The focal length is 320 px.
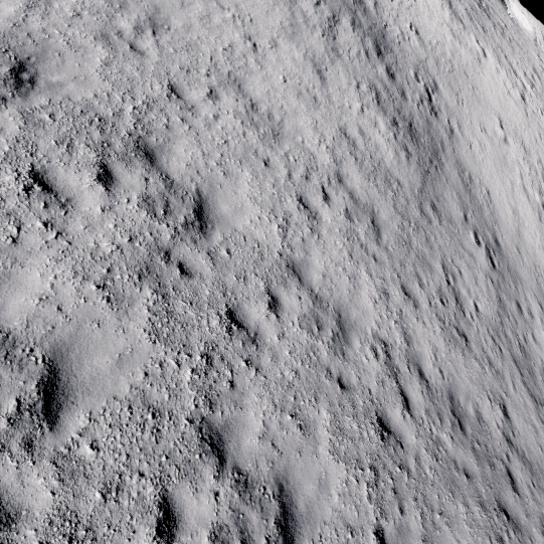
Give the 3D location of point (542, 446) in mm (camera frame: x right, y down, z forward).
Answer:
(8477, 5516, 10092)

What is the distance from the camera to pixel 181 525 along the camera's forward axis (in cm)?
431

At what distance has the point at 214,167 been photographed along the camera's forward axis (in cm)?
768

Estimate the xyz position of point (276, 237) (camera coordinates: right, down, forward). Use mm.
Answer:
(85, -803, 7791)

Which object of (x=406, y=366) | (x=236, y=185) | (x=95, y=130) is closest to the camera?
(x=95, y=130)

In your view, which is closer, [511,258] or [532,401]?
[532,401]

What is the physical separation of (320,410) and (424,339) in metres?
4.53

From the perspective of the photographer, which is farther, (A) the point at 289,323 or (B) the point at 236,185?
(B) the point at 236,185

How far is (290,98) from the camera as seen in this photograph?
10.5 m

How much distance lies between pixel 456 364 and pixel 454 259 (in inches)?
170

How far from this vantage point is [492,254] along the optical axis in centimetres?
1409

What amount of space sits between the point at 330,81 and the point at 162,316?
10.9 meters

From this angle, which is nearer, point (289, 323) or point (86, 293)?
point (86, 293)

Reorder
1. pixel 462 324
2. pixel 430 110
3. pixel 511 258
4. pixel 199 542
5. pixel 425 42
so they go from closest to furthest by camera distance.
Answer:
pixel 199 542 < pixel 462 324 < pixel 511 258 < pixel 430 110 < pixel 425 42

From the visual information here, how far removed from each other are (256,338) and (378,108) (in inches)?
454

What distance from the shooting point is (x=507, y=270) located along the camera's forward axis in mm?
14347

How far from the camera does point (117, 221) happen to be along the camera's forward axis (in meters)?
5.82

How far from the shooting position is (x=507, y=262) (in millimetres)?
14700

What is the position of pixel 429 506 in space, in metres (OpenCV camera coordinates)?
(3.34, 4.99, 6.70)

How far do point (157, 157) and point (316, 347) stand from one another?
210 inches

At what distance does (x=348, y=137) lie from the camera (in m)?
11.4

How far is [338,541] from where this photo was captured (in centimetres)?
534

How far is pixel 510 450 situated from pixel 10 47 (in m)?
15.3
